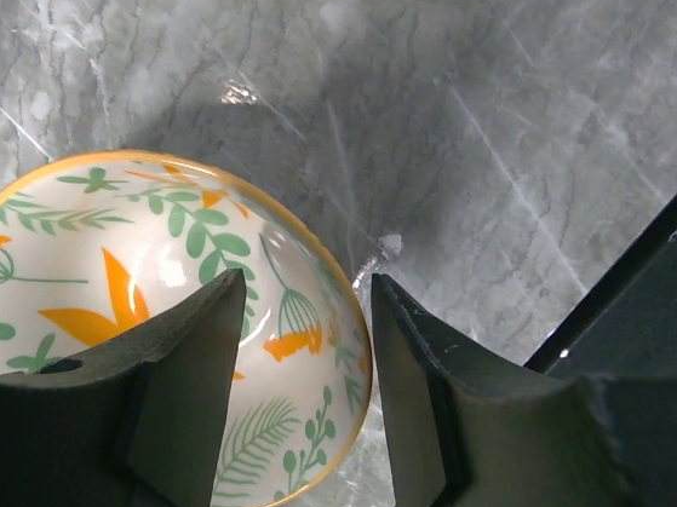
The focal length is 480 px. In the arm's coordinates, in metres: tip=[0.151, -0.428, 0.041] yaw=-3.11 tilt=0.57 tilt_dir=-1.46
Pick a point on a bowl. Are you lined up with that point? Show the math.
Bowl: pixel (98, 240)
Spot straight below the gripper: (308, 276)
Offset right in the image ≈ -0.073 m
Offset up in the image ≈ 0.007 m
Image right, in the arm's axes = (cos(yaw), sin(yaw)) = (cos(-3.11), sin(-3.11)) = (-1.000, -0.032)
Image up, in the arm's axes = (-sin(yaw), cos(yaw)) = (0.032, -1.000)
Move = offset right · image right + offset up · image up = -0.073 · (-1.000, -0.032) + 0.007 · (0.032, -1.000) = (0.073, -0.005) m
Target = tip + move = (0.151, -0.428) + (0.073, -0.005) = (0.224, -0.433) m
Distance to move = √(0.073² + (-0.005)²) = 0.073 m
Lined up (within 0.02 m)? 0.073 ≥ 0.02, so no
